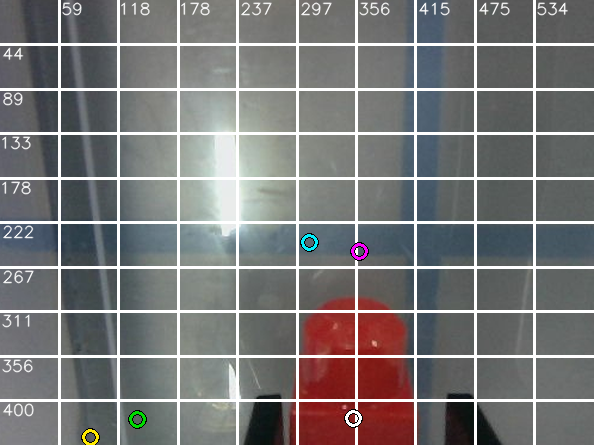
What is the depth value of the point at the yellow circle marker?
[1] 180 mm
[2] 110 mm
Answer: [1] 180 mm
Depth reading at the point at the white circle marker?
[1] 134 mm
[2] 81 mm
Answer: [1] 134 mm
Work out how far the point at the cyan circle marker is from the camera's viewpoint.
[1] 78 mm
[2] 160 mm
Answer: [2] 160 mm
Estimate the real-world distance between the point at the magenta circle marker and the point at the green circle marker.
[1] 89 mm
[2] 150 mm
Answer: [1] 89 mm
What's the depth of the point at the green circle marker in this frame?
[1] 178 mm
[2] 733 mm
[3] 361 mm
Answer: [1] 178 mm
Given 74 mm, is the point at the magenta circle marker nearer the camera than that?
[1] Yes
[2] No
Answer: [2] No
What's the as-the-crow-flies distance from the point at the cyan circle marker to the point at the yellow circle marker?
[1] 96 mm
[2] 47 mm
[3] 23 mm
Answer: [1] 96 mm
